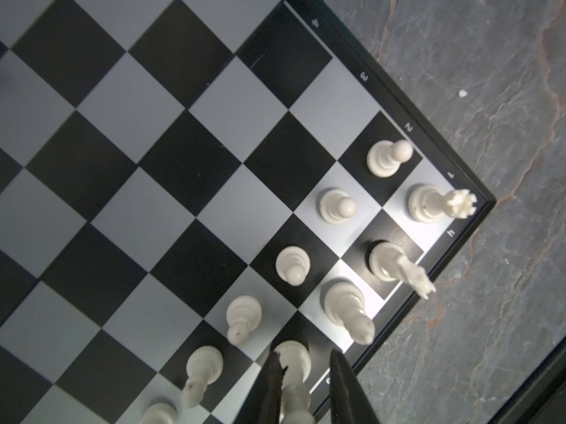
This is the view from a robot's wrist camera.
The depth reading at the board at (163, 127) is 11 cm.
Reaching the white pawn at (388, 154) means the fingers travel 4 cm right, 6 cm up and 4 cm forward.
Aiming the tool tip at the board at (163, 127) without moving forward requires 6 cm left and 7 cm up.
